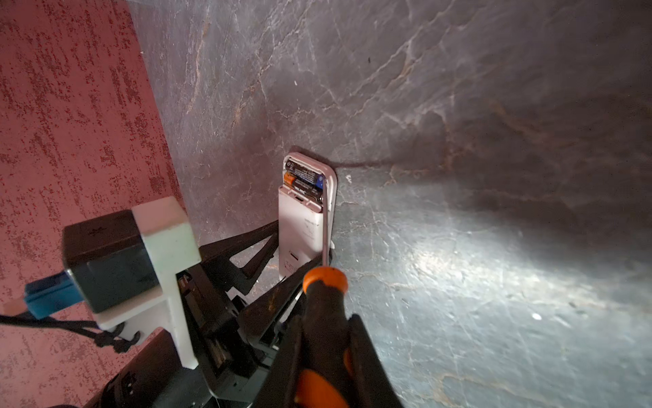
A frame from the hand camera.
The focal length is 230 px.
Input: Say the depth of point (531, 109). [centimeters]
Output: 8.5
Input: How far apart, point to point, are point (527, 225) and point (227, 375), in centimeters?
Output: 16.4
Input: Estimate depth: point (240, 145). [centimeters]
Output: 26.5
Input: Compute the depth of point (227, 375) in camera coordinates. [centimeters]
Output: 12.9
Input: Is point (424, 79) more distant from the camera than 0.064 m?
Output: Yes
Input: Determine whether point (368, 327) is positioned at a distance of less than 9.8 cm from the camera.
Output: No
